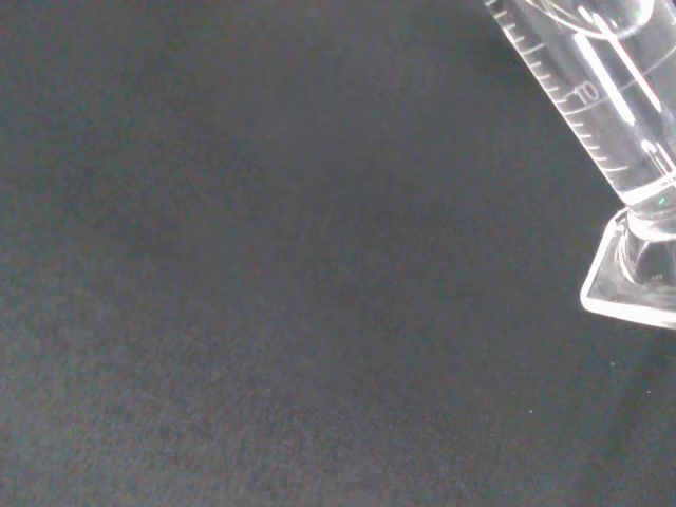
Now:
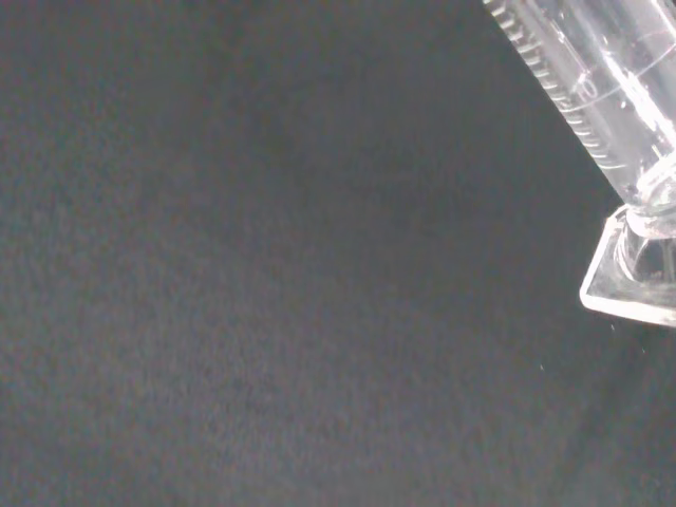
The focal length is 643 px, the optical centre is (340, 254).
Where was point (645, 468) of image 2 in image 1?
out of view
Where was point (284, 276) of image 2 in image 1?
[226, 300]
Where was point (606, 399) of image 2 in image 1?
[610, 452]
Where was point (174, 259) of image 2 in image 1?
[94, 279]
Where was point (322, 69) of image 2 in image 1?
[275, 67]
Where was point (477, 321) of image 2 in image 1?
[454, 356]
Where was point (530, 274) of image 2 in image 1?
[514, 300]
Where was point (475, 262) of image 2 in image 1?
[450, 286]
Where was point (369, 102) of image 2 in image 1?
[327, 104]
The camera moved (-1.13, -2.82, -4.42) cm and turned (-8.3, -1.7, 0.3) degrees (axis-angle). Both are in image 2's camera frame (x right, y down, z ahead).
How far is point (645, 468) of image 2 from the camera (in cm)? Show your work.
Match in image 1: out of view, so can't triangulate
Depth by eye ≈ 30.2 cm
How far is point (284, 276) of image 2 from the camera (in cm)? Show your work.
Match in image 1: (226, 300)
Lens distortion: small
Corrected for the turn = (226, 300) rotated by (8.3, 1.7, -0.3) degrees = (246, 207)
Shift in y = 207 − 276 = -69 px
Pixels from centre = 207 − 254 = -47 px
Depth = (focal length × move down − pixels from centre × move ahead) ÷ shift = (643 × (-2.82) − (-47) × (-4.42)) ÷ (-69) = (-1813.26 − 207.74) ÷ (-69) = -2021 ÷ (-69) = 29.3 cm
